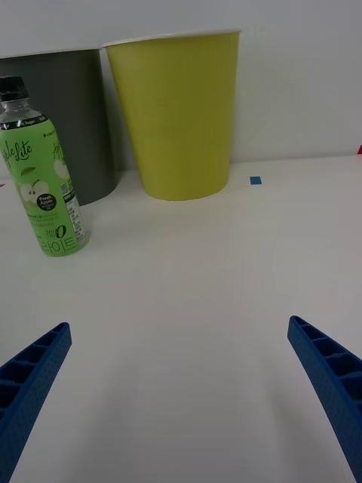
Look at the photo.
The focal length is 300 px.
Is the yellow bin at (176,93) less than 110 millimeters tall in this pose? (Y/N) N
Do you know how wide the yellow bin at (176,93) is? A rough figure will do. 170 millimeters
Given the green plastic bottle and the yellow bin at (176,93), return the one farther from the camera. the yellow bin
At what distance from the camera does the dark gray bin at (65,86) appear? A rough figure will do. 417 millimeters
